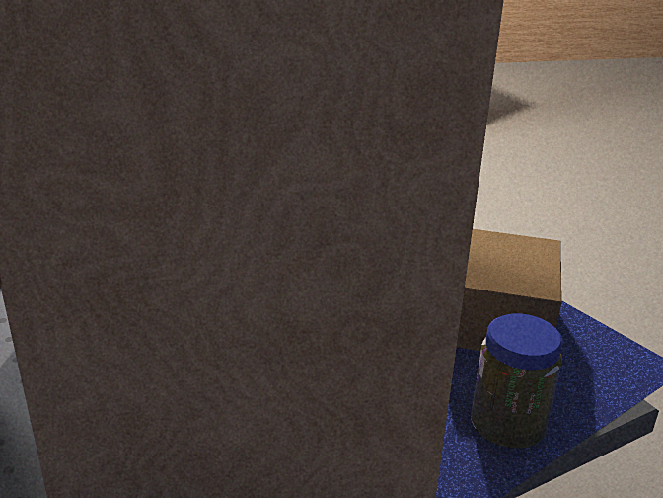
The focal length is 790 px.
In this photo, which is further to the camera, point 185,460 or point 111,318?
point 185,460

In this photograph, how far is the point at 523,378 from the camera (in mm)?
646

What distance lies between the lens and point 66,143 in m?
0.42

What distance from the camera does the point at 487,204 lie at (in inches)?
114.27

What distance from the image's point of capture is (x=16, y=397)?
726 mm

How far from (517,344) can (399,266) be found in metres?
0.21

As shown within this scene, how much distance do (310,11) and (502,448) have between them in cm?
44.1

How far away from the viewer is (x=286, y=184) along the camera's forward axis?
45.1 cm

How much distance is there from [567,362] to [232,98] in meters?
0.51

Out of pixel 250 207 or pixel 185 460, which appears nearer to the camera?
pixel 250 207

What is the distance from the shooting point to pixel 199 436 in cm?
54.2

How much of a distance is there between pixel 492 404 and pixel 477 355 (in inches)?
5.22

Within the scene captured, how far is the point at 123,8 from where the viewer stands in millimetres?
392

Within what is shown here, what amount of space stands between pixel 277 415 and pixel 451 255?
164 mm

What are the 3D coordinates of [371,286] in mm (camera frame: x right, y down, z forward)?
(25, 23, 493)

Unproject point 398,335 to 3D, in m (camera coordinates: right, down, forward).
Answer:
(0.043, 0.056, 0.516)

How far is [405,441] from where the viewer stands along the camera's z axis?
56.5 centimetres

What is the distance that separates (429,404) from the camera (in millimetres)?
549

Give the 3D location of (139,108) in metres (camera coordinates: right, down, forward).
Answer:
(-0.102, -0.075, 0.419)

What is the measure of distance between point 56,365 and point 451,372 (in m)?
0.26
